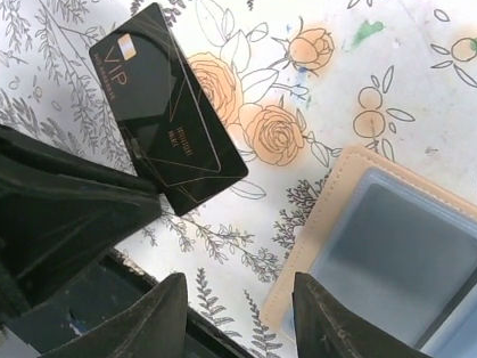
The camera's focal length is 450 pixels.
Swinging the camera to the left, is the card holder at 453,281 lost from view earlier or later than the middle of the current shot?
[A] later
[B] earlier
B
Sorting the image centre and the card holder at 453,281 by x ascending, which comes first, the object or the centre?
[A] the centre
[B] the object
A
